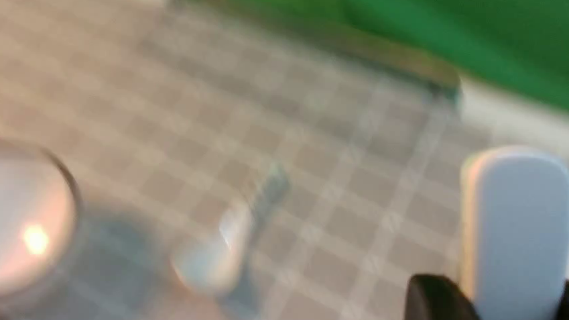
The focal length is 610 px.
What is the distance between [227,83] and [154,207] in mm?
132

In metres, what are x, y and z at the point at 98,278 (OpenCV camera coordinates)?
(-0.129, 0.082, 0.417)

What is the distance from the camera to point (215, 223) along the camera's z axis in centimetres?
44.2

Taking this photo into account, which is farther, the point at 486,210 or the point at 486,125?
the point at 486,125

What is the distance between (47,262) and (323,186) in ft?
0.66

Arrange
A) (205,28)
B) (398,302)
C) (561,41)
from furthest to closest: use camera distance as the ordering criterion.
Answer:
(205,28) → (561,41) → (398,302)

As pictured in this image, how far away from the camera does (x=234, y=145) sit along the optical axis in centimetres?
48.4

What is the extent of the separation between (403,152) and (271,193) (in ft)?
0.36

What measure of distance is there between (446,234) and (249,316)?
0.15 m

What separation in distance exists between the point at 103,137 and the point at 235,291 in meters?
0.18

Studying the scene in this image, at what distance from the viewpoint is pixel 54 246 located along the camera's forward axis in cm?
37.7

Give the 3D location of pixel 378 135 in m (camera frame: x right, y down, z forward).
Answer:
(0.074, -0.020, 0.486)

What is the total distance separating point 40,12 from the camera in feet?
1.90

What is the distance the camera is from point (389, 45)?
53.8 centimetres

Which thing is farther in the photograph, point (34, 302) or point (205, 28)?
point (205, 28)

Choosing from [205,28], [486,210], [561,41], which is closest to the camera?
[486,210]

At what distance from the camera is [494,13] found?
47.7 cm

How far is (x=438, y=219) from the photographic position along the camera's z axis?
1.448ft

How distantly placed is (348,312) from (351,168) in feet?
0.38

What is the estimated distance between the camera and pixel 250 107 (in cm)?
50.5

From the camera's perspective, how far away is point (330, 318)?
398 mm

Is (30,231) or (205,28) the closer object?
(30,231)

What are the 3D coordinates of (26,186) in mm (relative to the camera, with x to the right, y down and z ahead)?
(-181, 18, 422)
